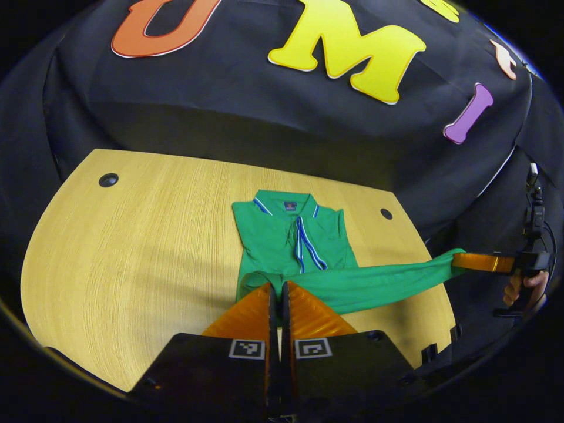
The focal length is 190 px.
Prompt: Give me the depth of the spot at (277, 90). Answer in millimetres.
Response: 366 millimeters

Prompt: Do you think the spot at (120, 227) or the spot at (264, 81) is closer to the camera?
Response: The spot at (120, 227)

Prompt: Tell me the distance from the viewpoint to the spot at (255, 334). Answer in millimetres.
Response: 79 millimeters

